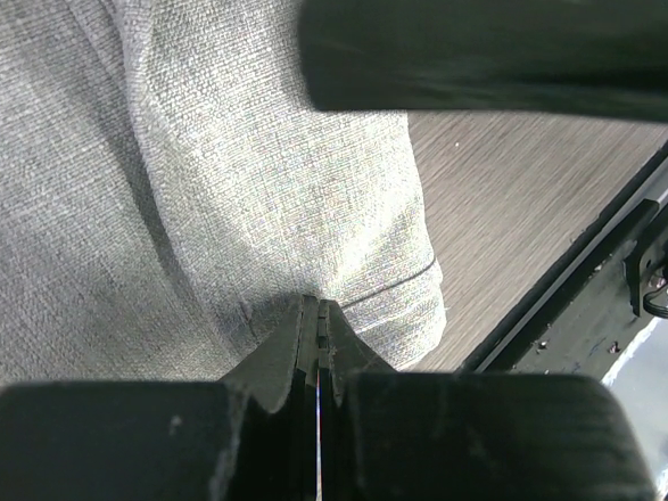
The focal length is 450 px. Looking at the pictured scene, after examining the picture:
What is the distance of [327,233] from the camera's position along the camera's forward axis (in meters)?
0.143

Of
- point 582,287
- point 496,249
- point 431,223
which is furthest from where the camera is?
point 582,287

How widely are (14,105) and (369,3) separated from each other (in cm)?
8.6

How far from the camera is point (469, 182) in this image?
187mm

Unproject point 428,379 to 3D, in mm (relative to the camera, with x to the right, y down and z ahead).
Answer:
(7, 10, 34)

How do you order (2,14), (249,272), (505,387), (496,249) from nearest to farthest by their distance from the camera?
(505,387)
(2,14)
(249,272)
(496,249)

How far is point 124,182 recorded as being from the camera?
0.109m

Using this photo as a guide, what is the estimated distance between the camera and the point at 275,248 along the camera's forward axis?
135 mm

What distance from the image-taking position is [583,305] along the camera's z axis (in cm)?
28.8

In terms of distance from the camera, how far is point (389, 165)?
0.483 feet

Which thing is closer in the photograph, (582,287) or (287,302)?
(287,302)

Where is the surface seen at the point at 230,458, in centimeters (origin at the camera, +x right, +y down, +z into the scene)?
(-0.8, 1.5, 3.2)

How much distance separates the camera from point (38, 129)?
0.317 ft

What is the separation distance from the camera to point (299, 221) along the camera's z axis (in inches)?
5.39

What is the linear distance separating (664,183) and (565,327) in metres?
0.125

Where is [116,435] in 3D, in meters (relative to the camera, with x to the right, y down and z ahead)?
(-0.015, 0.013, 0.031)

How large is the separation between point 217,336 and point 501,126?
141mm

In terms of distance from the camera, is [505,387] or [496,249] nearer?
[505,387]

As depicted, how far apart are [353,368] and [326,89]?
0.053m

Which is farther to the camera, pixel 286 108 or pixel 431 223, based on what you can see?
pixel 431 223

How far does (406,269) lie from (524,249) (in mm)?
97

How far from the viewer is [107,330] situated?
0.385 ft
